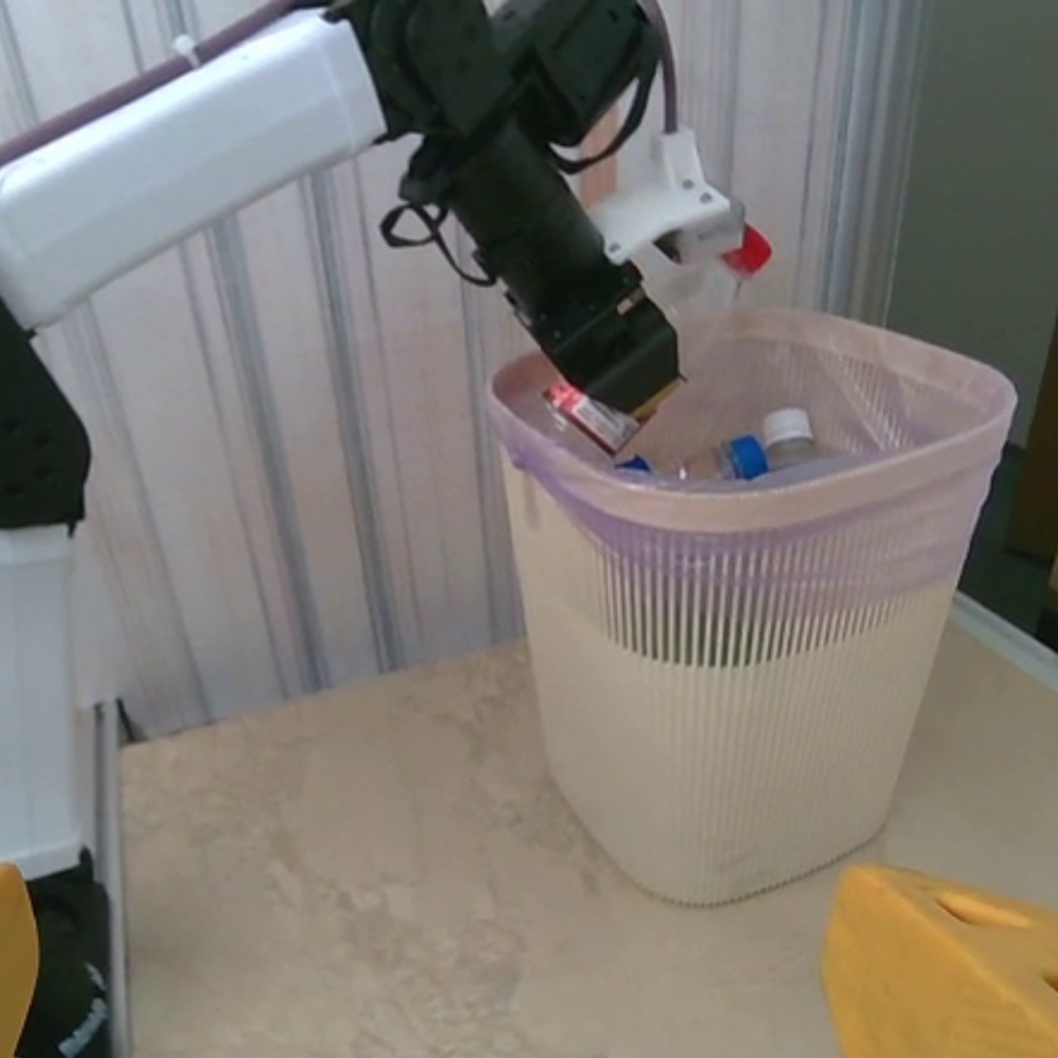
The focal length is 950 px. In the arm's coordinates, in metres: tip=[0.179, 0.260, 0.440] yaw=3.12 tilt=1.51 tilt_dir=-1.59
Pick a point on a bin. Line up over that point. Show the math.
Bin: at (762, 695)
Spot straight below the gripper: below the picture
Gap right in the picture ≈ 0.153 m
Gap up in the picture ≈ 0.331 m
Picture right, in the arm's axes = (cos(yaw), sin(yaw)) = (cos(3.12), sin(3.12)) = (-1.000, 0.022)
Picture up, in the arm's axes = (-sin(yaw), cos(yaw)) = (-0.022, -1.000)
Move = gap right × picture right + gap up × picture up = 0.153 × (-1.000, 0.022) + 0.331 × (-0.022, -1.000) = (-0.160, -0.328) m
Target = tip + move = (0.179, 0.260) + (-0.160, -0.328) = (0.019, -0.068) m
Distance to move = √((-0.160)² + (-0.328)²) = 0.365 m
Already lined up (within 0.02 m)? 0.365 ≥ 0.02, so no
